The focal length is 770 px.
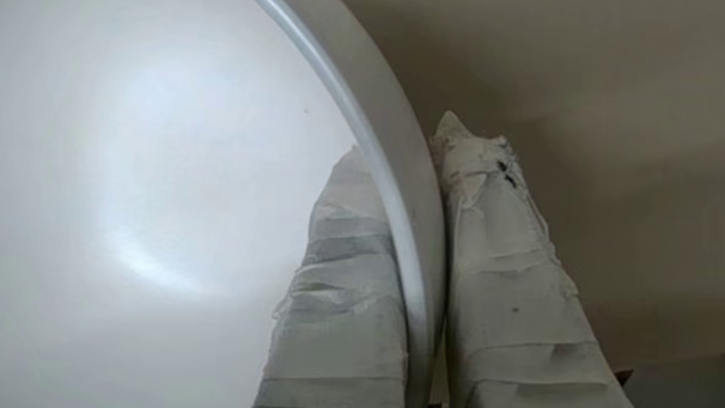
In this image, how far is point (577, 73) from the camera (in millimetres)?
150

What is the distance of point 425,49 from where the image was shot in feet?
0.51

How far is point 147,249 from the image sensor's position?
0.614 feet

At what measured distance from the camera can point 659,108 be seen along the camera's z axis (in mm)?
148

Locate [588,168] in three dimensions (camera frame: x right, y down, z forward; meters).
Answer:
(0.046, -0.007, 0.158)

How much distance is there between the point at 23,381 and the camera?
0.17 meters

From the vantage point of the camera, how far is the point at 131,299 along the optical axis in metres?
0.19

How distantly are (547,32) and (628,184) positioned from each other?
3.6cm

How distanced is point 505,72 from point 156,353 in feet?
0.34

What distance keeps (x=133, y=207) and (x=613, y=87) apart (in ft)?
0.36

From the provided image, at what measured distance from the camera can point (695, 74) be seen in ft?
0.47

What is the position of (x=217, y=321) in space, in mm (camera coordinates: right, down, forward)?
(-35, 28, 187)

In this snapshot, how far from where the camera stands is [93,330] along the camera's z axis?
0.600 ft

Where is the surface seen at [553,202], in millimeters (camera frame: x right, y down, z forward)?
(41, 0, 164)

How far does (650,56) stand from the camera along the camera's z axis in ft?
0.47
